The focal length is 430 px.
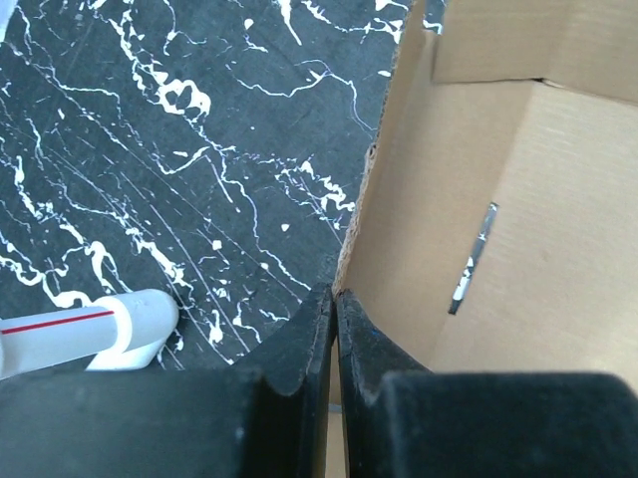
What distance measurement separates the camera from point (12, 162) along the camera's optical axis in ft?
1.138

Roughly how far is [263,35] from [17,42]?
0.714ft

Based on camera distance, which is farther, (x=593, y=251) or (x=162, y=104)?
(x=162, y=104)

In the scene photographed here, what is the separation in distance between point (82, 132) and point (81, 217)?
6.1 cm

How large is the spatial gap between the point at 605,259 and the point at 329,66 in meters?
0.174

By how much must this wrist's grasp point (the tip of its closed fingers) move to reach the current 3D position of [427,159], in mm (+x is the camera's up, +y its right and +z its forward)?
(60, 50, 71)

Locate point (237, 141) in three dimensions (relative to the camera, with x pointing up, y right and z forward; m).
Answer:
(0.059, -0.049, 0.268)

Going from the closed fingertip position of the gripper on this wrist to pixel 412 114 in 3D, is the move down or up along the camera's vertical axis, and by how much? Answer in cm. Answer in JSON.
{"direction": "up", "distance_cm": 8.4}

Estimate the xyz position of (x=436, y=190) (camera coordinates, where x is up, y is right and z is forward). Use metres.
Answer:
(0.025, 0.060, 0.218)

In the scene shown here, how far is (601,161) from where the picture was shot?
190 millimetres

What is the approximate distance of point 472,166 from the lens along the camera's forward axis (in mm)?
212

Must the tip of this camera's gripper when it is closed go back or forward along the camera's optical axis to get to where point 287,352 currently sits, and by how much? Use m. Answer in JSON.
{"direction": "back", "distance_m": 0.061}

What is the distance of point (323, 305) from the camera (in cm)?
12.1

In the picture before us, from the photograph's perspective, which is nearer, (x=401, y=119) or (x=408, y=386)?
(x=408, y=386)

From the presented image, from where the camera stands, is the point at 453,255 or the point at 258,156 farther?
the point at 258,156

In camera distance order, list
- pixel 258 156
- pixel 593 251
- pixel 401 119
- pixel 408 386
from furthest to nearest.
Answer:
1. pixel 258 156
2. pixel 401 119
3. pixel 593 251
4. pixel 408 386

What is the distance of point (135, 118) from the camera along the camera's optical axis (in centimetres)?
29.9

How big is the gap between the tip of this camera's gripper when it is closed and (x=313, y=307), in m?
0.032

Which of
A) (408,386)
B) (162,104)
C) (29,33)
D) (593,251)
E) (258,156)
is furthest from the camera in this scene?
(29,33)

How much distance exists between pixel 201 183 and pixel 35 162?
0.154 meters

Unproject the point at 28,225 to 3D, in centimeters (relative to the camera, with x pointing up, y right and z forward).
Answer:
(1.0, -22.3, 34.1)

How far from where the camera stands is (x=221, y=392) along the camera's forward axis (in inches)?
1.30

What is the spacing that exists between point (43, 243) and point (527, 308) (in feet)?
1.108

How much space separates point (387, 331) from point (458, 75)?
13.8cm

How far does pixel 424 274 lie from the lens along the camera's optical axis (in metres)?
0.222

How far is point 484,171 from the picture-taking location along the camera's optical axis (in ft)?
0.688

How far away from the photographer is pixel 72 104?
1.053 ft
